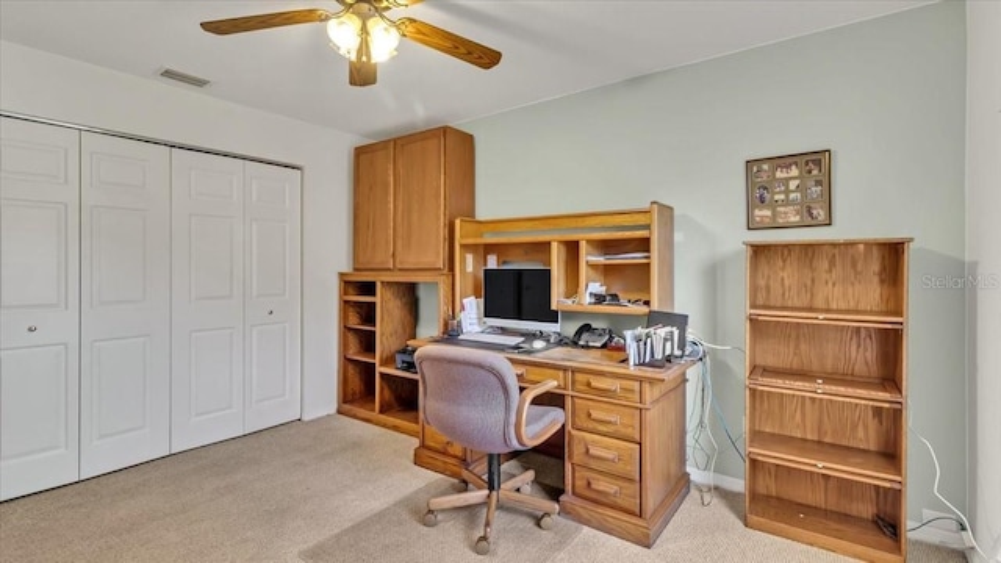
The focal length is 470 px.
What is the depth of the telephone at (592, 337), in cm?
282.6
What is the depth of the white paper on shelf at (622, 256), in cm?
267.2
